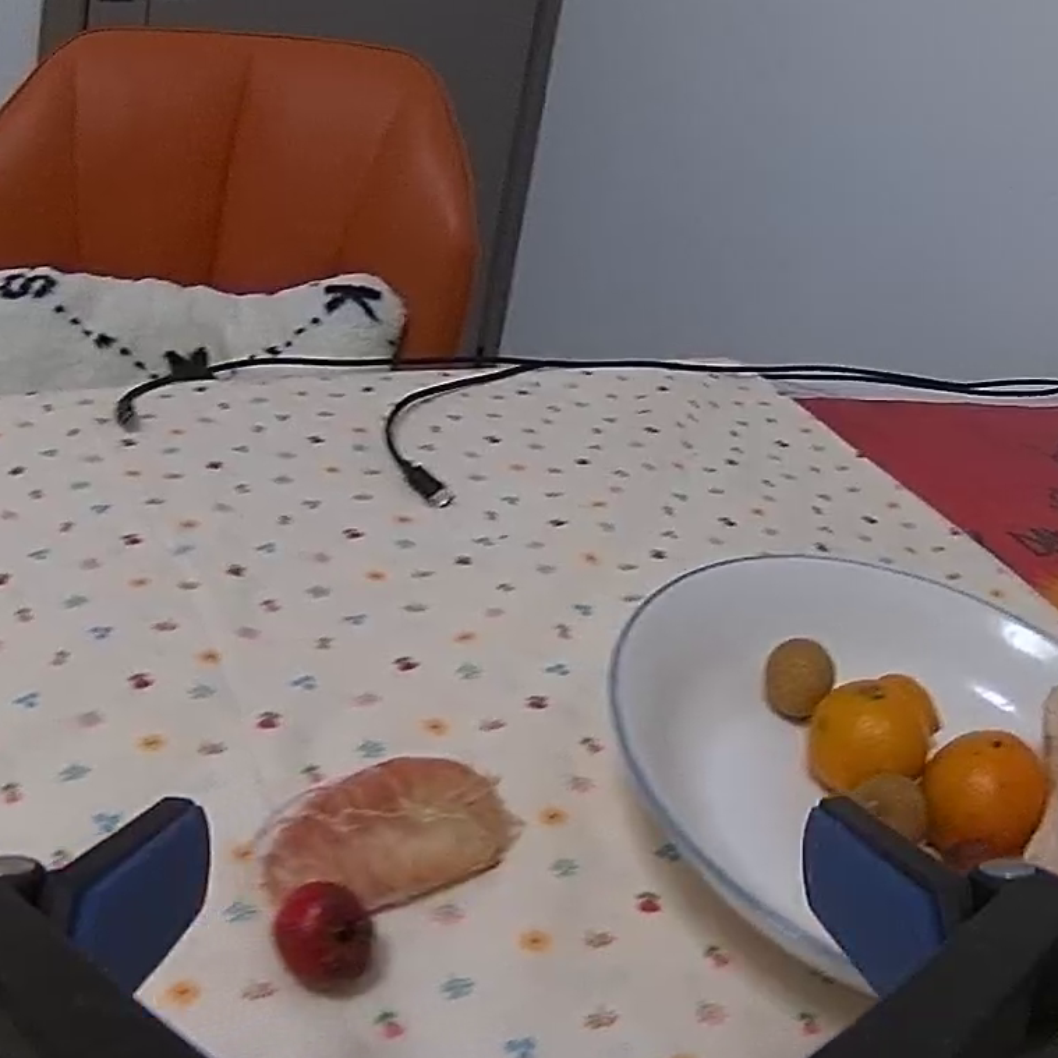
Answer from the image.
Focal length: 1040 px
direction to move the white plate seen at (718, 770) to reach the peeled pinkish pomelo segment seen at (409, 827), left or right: left
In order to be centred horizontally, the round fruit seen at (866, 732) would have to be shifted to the left.
